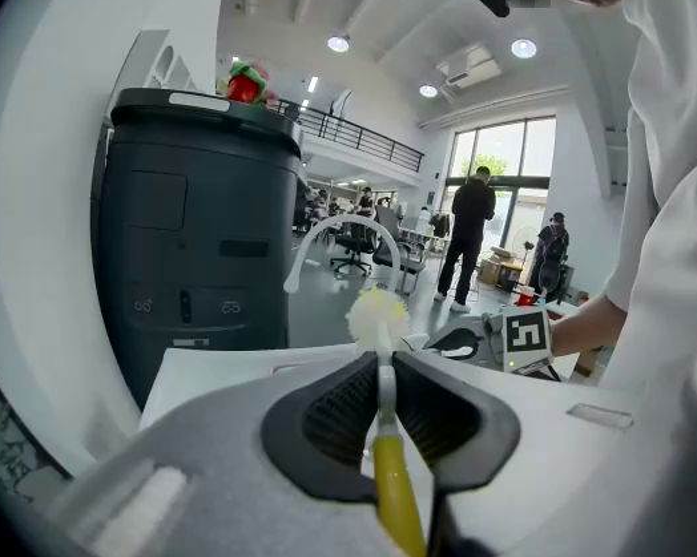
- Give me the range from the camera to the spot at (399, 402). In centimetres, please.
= 9.8
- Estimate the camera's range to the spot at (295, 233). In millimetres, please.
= 4741
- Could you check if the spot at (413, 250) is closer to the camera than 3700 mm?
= yes
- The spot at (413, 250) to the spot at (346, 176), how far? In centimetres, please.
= 439.3
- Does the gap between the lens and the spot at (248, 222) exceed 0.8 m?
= no
